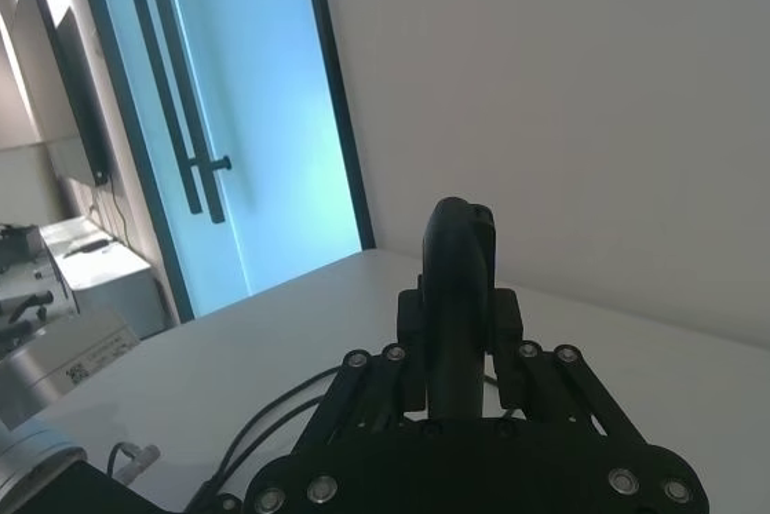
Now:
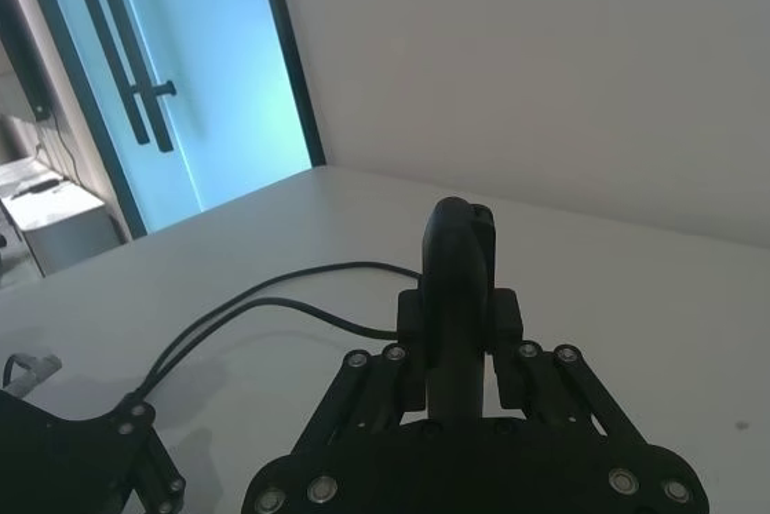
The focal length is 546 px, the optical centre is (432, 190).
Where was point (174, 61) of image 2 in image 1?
[232, 137]
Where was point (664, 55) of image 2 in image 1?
[709, 174]
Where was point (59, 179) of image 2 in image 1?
[109, 240]
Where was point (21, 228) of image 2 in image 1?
[71, 286]
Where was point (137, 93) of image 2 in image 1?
[194, 165]
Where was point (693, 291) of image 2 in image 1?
[744, 406]
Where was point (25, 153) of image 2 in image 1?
[78, 212]
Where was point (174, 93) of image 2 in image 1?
[229, 167]
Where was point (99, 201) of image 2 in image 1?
[146, 264]
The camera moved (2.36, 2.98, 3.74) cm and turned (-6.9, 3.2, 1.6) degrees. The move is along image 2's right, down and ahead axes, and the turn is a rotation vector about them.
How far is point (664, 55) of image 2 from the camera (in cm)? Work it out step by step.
In image 1: (709, 174)
Lens distortion: small
Without the rotation = (709, 174) rotated by (6.9, -3.2, -1.6) degrees = (673, 102)
Parallax in y = 102 - 55 = 47 px
Pixels from centre = 102 - 190 = -88 px
Depth = (focal length · move down - pixels from centre · move ahead) / parallax = (546 · 2.98 - (-88) · 3.74) / 47 = (1627.08 - (-329.12)) / 47 = 1956.2 / 47 = 41.6 cm
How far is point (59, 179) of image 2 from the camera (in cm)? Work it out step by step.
In image 1: (109, 240)
Lens distortion: small
Without the rotation = (109, 240) rotated by (6.9, -3.2, -1.6) degrees = (69, 184)
Parallax in x = 69 - 59 = 10 px
Pixels from centre = 69 - 432 = -363 px
Depth = (focal length · move right - pixels from centre · move ahead) / parallax = (546 · 2.36 - (-363) · 3.74) / 10 = (1288.56 - (-1357.62)) / 10 = 2646.18 / 10 = 264.6 cm
